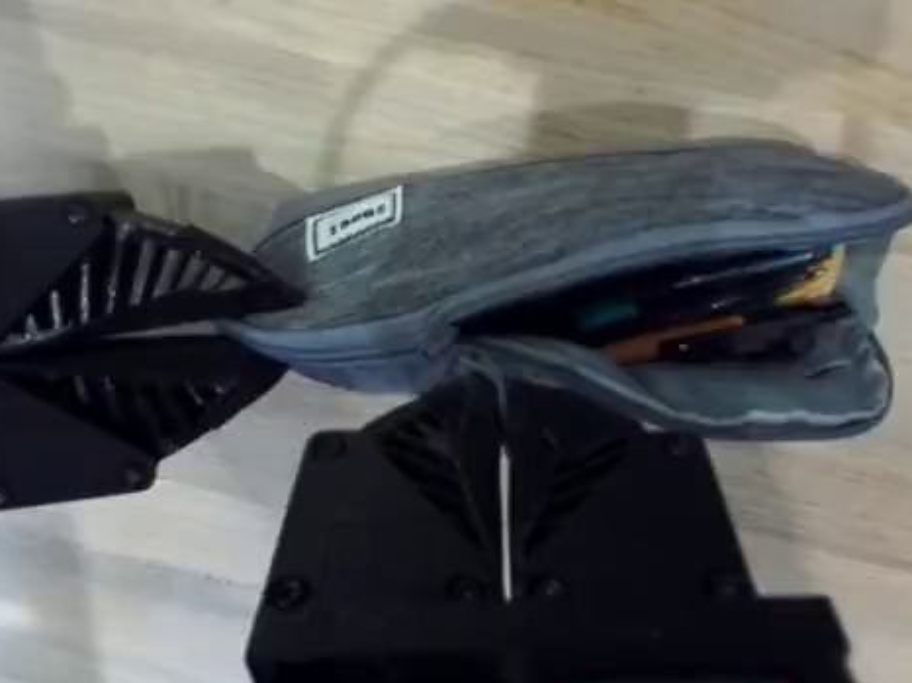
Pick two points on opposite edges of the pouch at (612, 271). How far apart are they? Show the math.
True size ≈ 22.2 cm
Endpoints: (270, 226), (876, 307)
Apparent size = sqrt((876 - 270)^2 + (307 - 226)^2) = 611 px
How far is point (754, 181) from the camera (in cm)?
22.8
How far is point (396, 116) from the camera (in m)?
0.278
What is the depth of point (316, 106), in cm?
27.9
